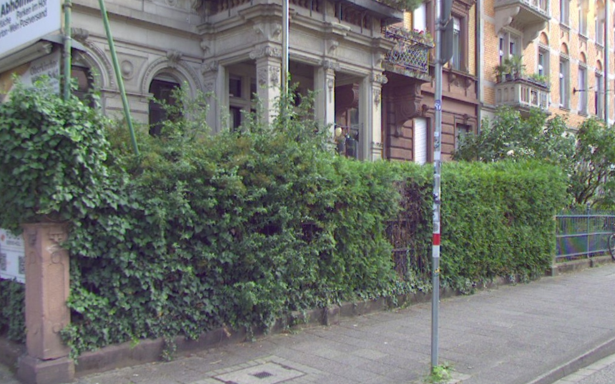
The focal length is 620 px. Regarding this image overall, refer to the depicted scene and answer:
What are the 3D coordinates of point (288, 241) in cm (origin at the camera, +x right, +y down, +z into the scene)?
(-21, 52, 665)

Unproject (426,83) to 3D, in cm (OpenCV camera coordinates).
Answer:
(381, -338, 2040)

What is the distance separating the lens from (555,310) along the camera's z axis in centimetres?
855

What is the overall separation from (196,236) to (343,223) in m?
2.15

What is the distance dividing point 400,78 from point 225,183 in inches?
546

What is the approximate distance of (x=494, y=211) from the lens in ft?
34.6

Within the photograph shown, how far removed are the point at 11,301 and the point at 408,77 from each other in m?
15.3

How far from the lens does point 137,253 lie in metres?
5.49

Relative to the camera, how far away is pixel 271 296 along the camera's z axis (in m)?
6.50

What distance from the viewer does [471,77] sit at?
22757mm

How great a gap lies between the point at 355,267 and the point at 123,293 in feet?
11.1

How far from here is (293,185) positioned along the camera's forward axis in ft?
22.6

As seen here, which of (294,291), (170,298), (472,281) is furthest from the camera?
(472,281)

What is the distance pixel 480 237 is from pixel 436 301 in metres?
1.83

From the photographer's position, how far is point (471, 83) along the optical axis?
23.0 metres

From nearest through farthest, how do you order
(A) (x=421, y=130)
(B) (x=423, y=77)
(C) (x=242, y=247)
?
1. (C) (x=242, y=247)
2. (B) (x=423, y=77)
3. (A) (x=421, y=130)

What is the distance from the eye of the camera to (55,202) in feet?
15.3

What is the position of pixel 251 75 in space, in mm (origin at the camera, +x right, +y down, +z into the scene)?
(-1352, -2672, 14736)

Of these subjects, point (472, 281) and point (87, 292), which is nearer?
point (87, 292)

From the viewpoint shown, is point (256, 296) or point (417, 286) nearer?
point (256, 296)

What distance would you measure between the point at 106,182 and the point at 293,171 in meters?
2.28

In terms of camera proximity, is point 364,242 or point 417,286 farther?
point 417,286

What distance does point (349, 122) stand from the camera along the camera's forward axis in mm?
17598
